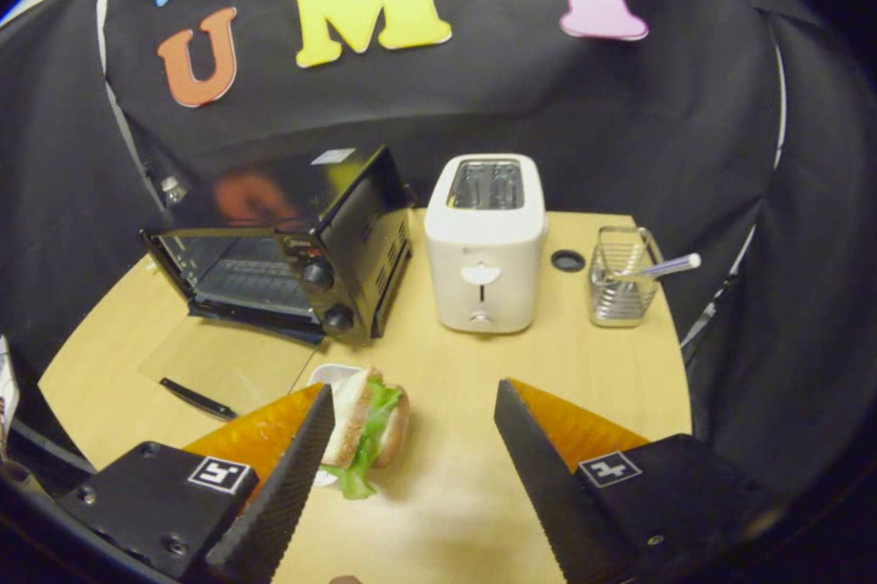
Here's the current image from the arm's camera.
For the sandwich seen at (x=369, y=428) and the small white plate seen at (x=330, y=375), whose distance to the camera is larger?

small white plate

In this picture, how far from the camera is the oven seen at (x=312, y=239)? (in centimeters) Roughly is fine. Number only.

31

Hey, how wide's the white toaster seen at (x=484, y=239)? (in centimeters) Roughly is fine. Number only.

12

